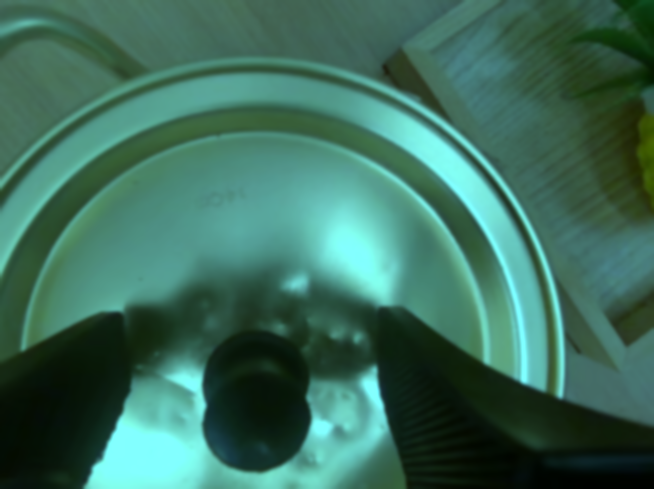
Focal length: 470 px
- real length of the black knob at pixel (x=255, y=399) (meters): 0.034
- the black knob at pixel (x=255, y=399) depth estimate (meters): 0.099
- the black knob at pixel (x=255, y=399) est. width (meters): 0.023
